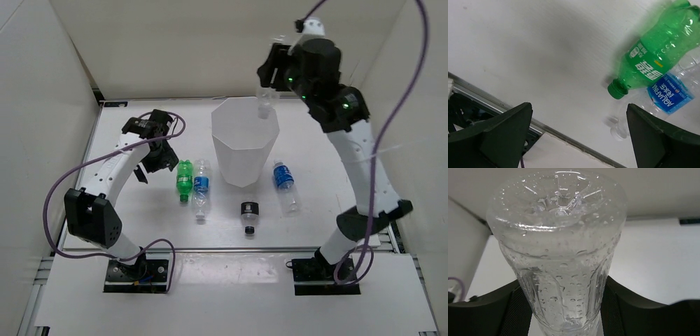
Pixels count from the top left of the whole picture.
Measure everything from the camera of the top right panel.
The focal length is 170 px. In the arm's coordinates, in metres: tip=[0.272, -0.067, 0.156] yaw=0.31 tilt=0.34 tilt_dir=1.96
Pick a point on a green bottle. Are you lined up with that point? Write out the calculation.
Green bottle: at (662, 51)
Spot straight below the gripper: (584, 50)
Error right in the image ≈ 0.098 m
Error up in the image ≈ 0.021 m
Image right, in the arm's axes = (cos(yaw), sin(yaw)) = (cos(0.31), sin(0.31)) = (0.952, 0.305)
Image up, in the arm's axes = (-sin(yaw), cos(yaw)) = (-0.305, 0.952)
Move = error right × image right + error up × image up = 0.098 × (0.952, 0.305) + 0.021 × (-0.305, 0.952) = (0.087, 0.050) m
Target = tip + move = (0.272, -0.067) + (0.087, 0.050) = (0.359, -0.017) m
Length of the move = √(0.087² + 0.050²) = 0.100 m
Lined up (within 0.02 m)? 0.100 ≥ 0.02, so no
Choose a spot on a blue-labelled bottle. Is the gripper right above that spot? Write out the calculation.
Blue-labelled bottle: at (675, 92)
Spot straight below the gripper: (584, 50)
Error right in the image ≈ 0.129 m
Error up in the image ≈ -0.038 m
Image right, in the arm's axes = (cos(yaw), sin(yaw)) = (cos(0.31), sin(0.31)) = (0.952, 0.305)
Image up, in the arm's axes = (-sin(yaw), cos(yaw)) = (-0.305, 0.952)
Move = error right × image right + error up × image up = 0.129 × (0.952, 0.305) + (-0.038) × (-0.305, 0.952) = (0.134, 0.003) m
Target = tip + move = (0.272, -0.067) + (0.134, 0.003) = (0.406, -0.064) m
Length of the move = √(0.134² + 0.003²) = 0.134 m
Lined up (within 0.02 m)? 0.134 ≥ 0.02, so no
